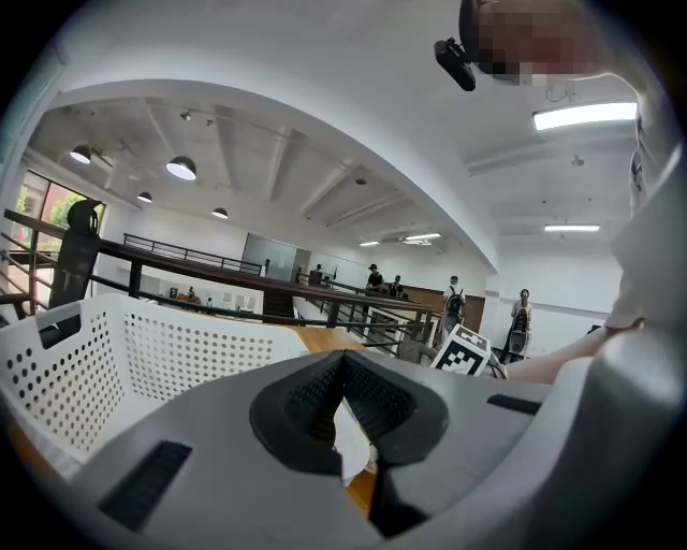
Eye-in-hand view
The point at 251,142 is how far from the camera in m? Digits only.
2.85
The point at 320,241 is how far from the camera in m? Digits only.
6.21
The point at 298,229 is how far from the camera in m? Digits only.
5.99
The point at 202,245 is how far from the camera in m? Digits only.
4.90
The point at 364,205 is how far from the camera in m? Digits only.
4.68
The point at 392,170 is how far from the camera in m? Digits only.
1.27
How far is the point at 473,320 from where the picture was taken in m? Digits only.
3.70
